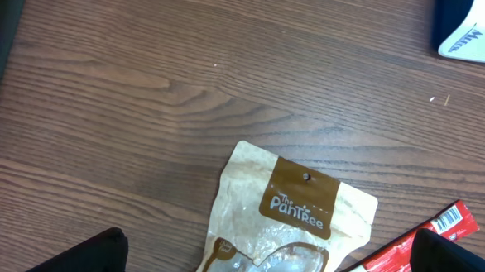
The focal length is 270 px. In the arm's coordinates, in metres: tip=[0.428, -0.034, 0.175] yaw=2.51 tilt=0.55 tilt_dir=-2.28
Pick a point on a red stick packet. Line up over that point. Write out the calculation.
Red stick packet: pixel (383, 267)
Spot straight below the gripper: (257, 200)
Error right in the image ~ 0.127 m
Error up in the image ~ -0.069 m
Image right, in the arm's axes = (cos(yaw), sin(yaw)) = (cos(2.51), sin(2.51)) = (-0.807, 0.590)
Image up, in the arm's axes = (-sin(yaw), cos(yaw)) = (-0.590, -0.807)
Move = error right * image right + error up * image up = 0.127 * (-0.807, 0.590) + (-0.069) * (-0.590, -0.807) = (-0.062, 0.131) m
New position = tip + move = (0.428, -0.034) + (-0.062, 0.131) = (0.366, 0.097) m
Length of the move = sqrt((-0.062)**2 + 0.131**2) = 0.145 m
Lined up already (within 0.02 m)? 0.145 >= 0.02, so no
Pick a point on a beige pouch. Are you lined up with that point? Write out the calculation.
Beige pouch: pixel (291, 218)
Spot straight below the gripper: (257, 200)
Error right in the image ~ 0.032 m
Error up in the image ~ -0.016 m
Image right, in the arm's axes = (cos(yaw), sin(yaw)) = (cos(2.51), sin(2.51)) = (-0.807, 0.590)
Image up, in the arm's axes = (-sin(yaw), cos(yaw)) = (-0.590, -0.807)
Move = error right * image right + error up * image up = 0.032 * (-0.807, 0.590) + (-0.016) * (-0.590, -0.807) = (-0.016, 0.032) m
New position = tip + move = (0.428, -0.034) + (-0.016, 0.032) = (0.412, -0.002) m
Length of the move = sqrt((-0.016)**2 + 0.032**2) = 0.036 m
Lined up (within 0.02 m)? 0.036 >= 0.02, so no
